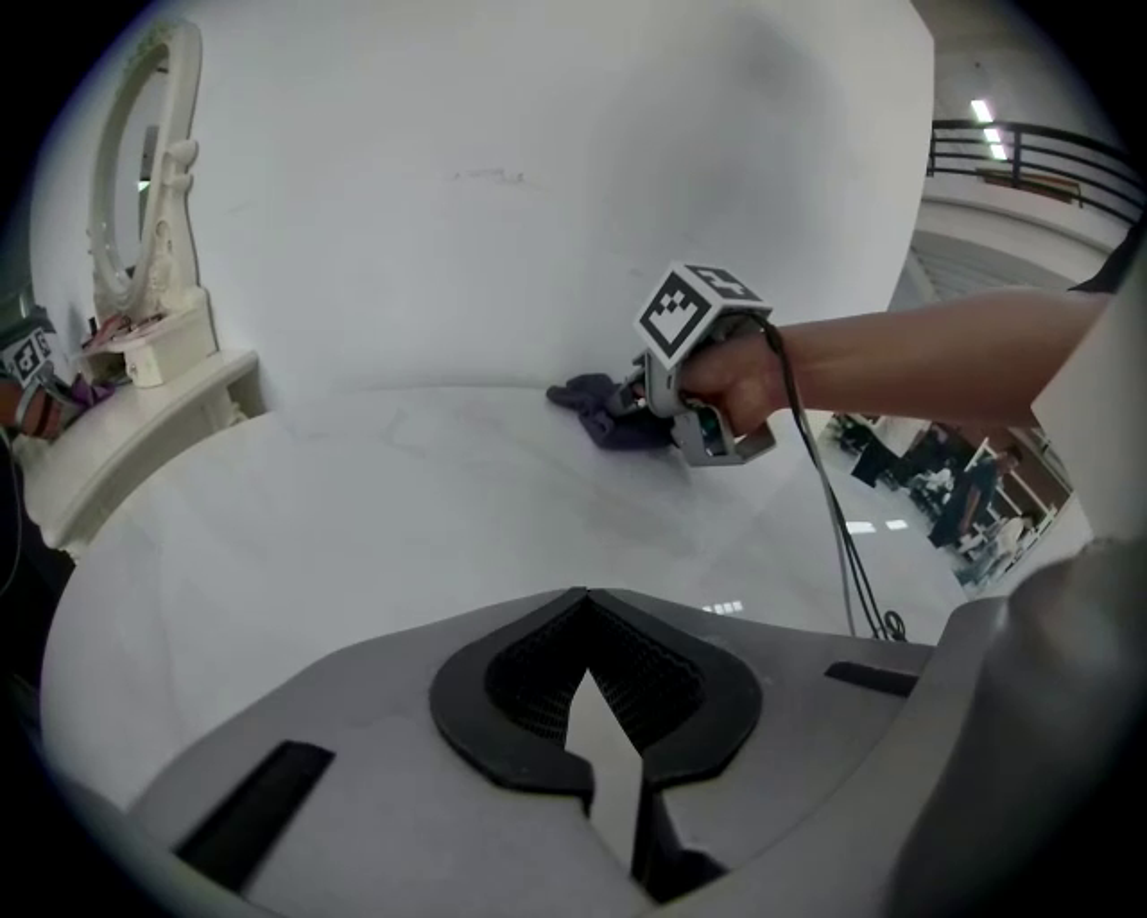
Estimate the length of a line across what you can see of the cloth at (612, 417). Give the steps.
True size ≈ 14.0 cm
Edge pixels: (565, 385), (657, 448)
Size in pixels = √((657 - 565)² + (448 - 385)²) = 112 px
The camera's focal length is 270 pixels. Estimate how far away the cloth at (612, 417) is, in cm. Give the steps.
Depth = focal length · true size / size in pixels = 270 · 14.0 / 112 = 33.8 cm
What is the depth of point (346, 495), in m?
0.167
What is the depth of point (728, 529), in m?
0.234
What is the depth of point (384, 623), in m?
0.114
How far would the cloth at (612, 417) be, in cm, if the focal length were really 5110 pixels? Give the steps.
Depth = focal length · true size / size in pixels = 5110 · 14.0 / 112 = 638.8 cm
